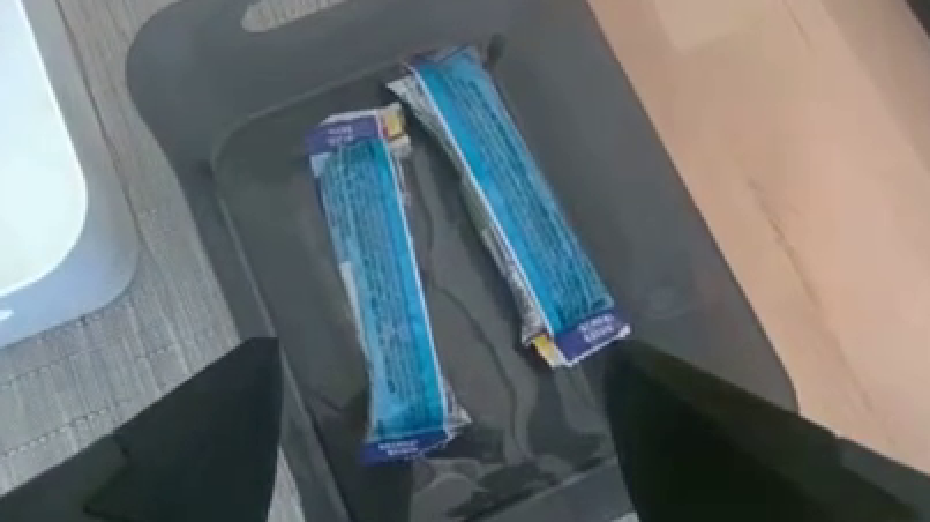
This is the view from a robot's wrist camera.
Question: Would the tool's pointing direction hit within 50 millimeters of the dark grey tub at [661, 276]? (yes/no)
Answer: No.

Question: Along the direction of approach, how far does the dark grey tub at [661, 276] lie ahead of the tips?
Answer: 127 millimeters.

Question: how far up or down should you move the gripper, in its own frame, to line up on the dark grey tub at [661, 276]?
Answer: Down: 37 millimeters.

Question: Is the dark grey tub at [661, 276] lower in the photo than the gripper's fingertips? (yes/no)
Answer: No.

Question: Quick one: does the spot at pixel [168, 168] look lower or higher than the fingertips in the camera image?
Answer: Higher.

